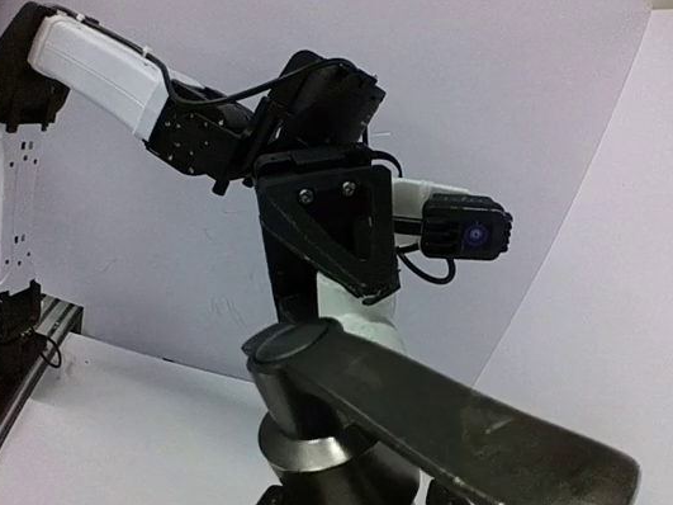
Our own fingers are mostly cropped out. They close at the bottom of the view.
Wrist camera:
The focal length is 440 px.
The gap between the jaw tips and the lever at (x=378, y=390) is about 42 millimetres.
